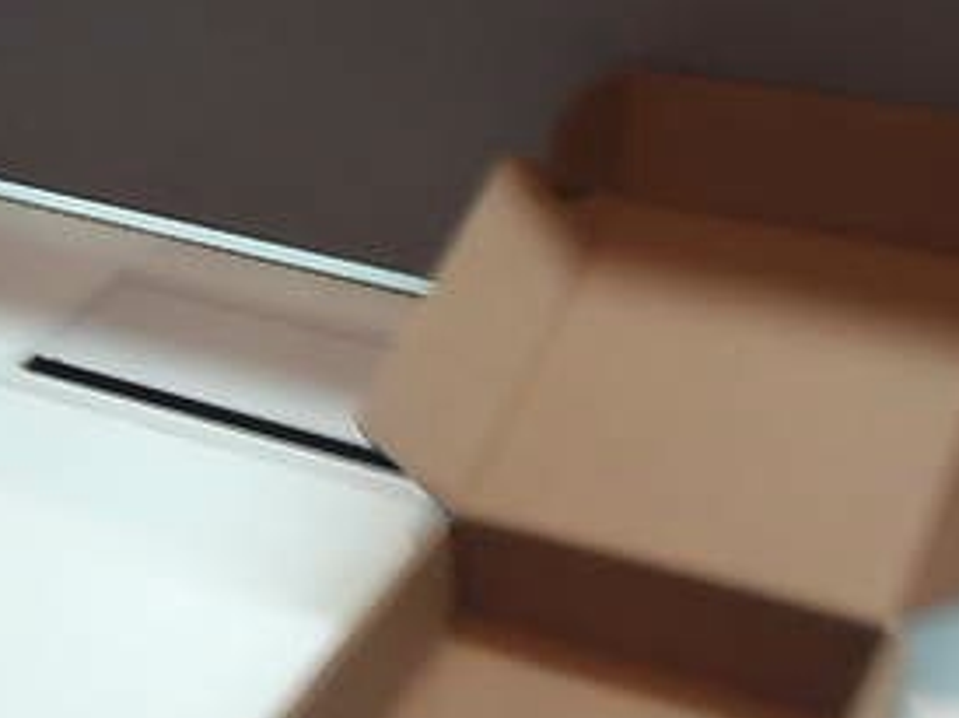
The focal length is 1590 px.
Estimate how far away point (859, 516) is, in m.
0.631
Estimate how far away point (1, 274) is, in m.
0.946
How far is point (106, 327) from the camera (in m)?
0.896
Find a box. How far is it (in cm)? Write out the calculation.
Location: (729, 376)
Edges: (364, 410), (896, 634)
Size in pixels = √((896 - 364)² + (634 - 410)²) = 577 px
True size ≈ 24.0 cm
Distance from the camera = focal length · true size / size in pixels = 1590 · 24.0 / 577 = 66.1 cm
